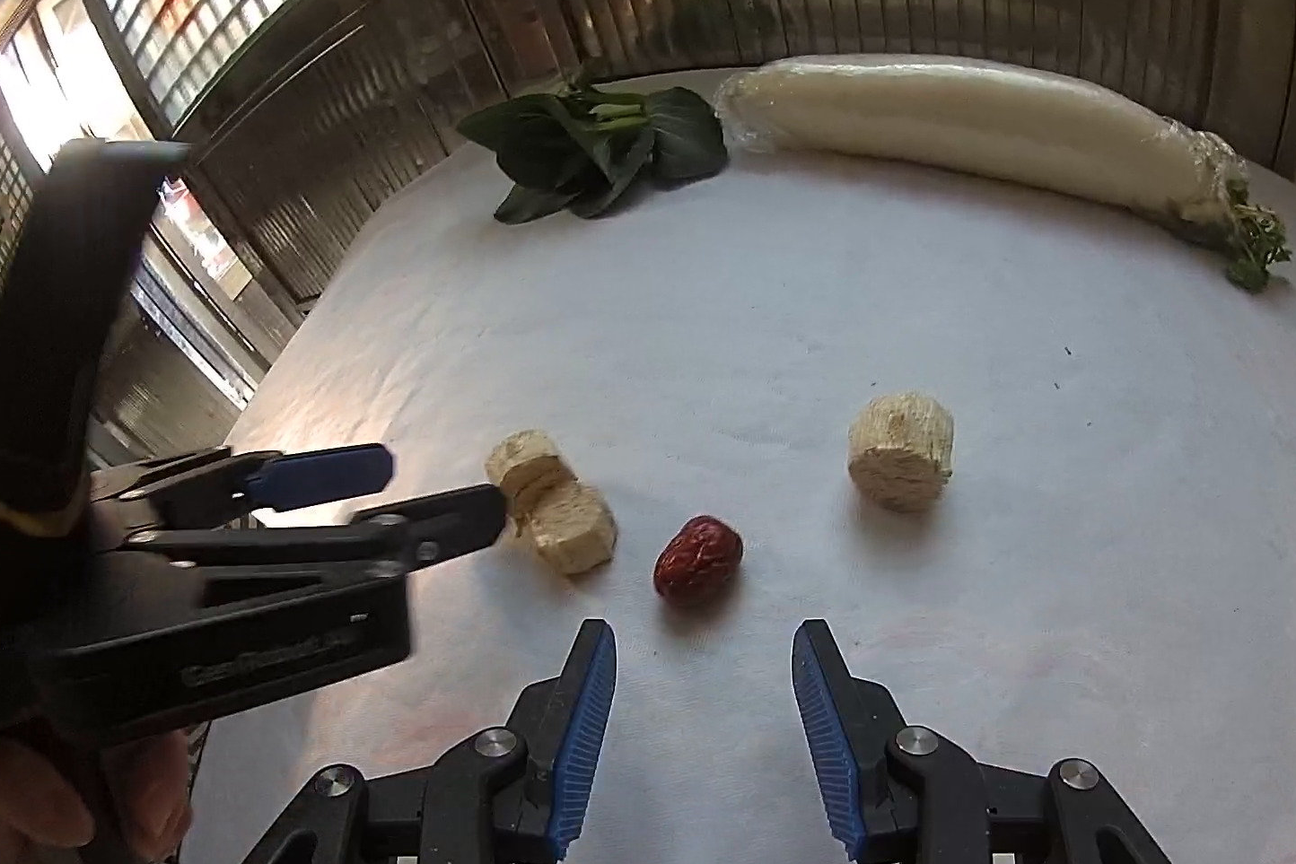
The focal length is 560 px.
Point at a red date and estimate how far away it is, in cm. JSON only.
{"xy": [702, 554], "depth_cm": 15.0}
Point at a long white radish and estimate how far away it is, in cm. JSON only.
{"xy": [1021, 125], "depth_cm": 19.5}
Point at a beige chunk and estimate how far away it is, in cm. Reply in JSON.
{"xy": [902, 437], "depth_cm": 13.9}
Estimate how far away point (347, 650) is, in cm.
8.4
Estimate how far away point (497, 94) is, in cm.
45.5
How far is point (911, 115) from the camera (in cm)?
22.1
